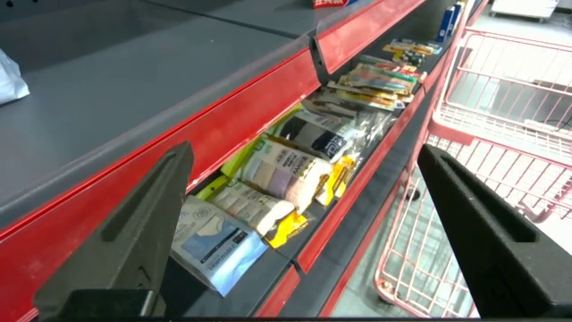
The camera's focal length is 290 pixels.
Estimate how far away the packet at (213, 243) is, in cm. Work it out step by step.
Actual size ≈ 12.5 cm
Edge pixels: (193, 274), (230, 217)
Size in the image = sqrt((230 - 193)^2 + (274 - 217)^2) = 68 px
Depth = focal length * actual size / size in the image = 290 * 12.5 / 68 = 53.3 cm
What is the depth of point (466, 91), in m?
2.040
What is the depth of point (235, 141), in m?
0.221
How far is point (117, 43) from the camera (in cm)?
29.0
